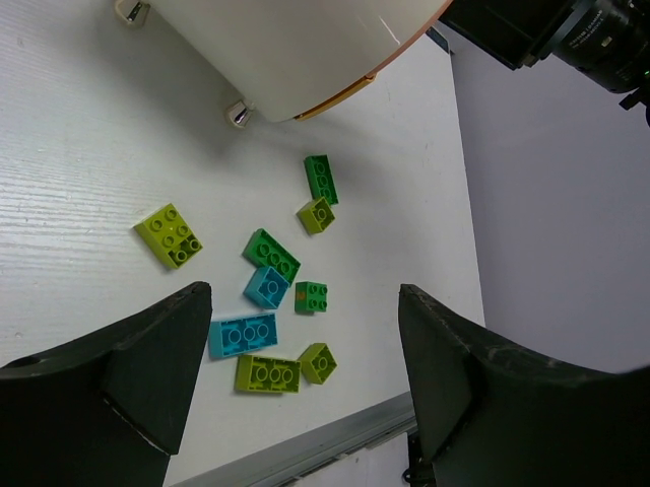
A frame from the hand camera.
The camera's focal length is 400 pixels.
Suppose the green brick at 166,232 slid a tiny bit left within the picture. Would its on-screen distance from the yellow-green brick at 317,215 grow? yes
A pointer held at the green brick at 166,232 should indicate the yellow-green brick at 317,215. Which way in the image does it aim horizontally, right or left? right
